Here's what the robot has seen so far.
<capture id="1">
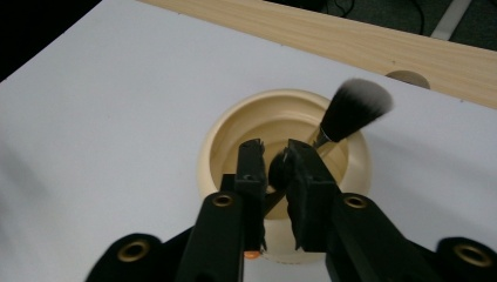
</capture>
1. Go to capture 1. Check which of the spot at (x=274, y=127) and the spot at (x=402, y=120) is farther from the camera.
spot at (x=402, y=120)
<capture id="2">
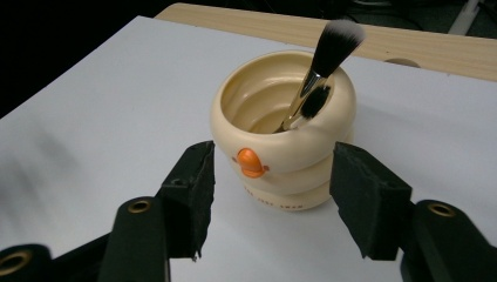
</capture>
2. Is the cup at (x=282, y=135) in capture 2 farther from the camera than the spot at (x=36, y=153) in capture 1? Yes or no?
no
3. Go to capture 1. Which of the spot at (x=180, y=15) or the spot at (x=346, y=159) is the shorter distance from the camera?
spot at (x=346, y=159)
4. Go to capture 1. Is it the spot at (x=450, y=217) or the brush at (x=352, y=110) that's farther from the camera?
spot at (x=450, y=217)
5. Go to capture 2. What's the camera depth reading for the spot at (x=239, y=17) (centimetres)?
48.7
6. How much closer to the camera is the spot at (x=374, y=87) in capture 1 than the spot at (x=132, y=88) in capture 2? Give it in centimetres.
29.5
